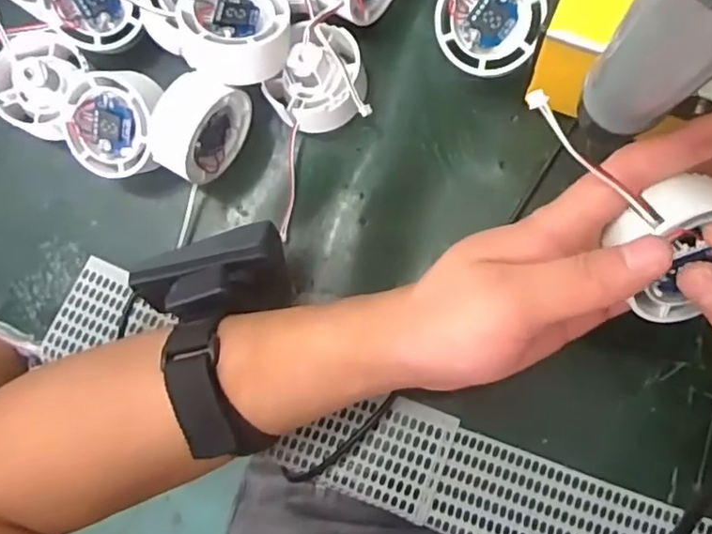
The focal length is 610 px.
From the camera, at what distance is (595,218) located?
21.7 centimetres

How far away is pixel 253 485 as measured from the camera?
0.541 metres

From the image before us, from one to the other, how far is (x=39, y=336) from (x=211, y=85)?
0.170 meters

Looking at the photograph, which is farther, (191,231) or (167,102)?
(191,231)

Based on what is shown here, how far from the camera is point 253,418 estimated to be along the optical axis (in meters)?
0.263

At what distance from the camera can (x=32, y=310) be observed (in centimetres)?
34.8

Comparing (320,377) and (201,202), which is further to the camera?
(201,202)

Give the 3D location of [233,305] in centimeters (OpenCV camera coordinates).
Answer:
(-5.6, 1.8, 27.9)

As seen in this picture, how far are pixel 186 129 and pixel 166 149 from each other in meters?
0.019

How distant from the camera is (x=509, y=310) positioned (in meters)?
0.206

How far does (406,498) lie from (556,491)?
0.075 meters

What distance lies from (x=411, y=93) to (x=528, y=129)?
6.6 cm

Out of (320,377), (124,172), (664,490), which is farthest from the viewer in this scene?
(124,172)

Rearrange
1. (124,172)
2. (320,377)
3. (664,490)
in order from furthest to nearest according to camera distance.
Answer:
(124,172)
(664,490)
(320,377)

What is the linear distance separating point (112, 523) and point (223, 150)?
98.8 cm

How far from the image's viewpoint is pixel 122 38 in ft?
1.147

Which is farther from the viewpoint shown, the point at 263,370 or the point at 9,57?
the point at 9,57

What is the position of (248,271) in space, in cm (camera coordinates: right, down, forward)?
(-5.0, 0.2, 28.8)

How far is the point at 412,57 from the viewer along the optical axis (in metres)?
0.336

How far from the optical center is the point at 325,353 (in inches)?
9.75

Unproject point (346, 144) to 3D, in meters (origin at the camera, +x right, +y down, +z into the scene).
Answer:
(-0.005, -0.068, 0.334)

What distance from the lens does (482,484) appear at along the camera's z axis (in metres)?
0.304

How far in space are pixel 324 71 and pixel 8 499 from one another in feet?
0.817
